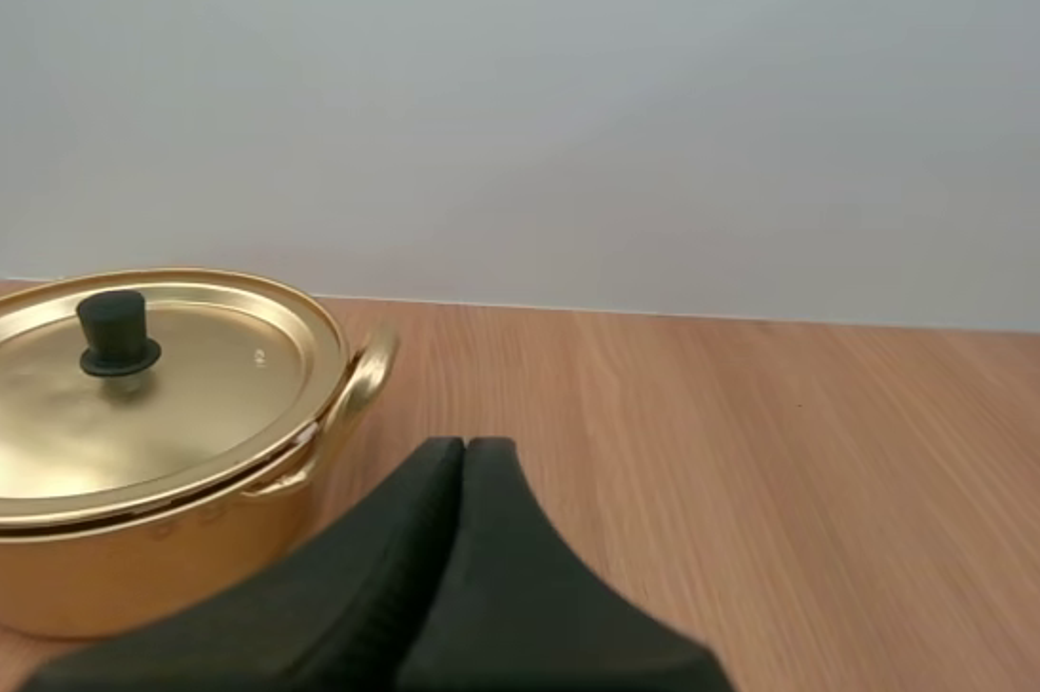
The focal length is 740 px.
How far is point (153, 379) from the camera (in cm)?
27.0
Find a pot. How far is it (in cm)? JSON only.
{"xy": [141, 426], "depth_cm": 24.7}
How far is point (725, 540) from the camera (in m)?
0.325
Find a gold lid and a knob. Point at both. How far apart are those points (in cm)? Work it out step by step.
Gold lid: pixel (38, 440), depth ≈ 23.8 cm
Knob: pixel (120, 345), depth ≈ 26.6 cm
Difference across the image ≈ 3.0 cm
Depth difference = 26.6 - 23.8 = 2.8 cm
Distance = sqrt(difference across the image^2 + depth difference^2) = sqrt(3.0^2 + 2.8^2) = 4.1 cm
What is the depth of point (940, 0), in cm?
43.4
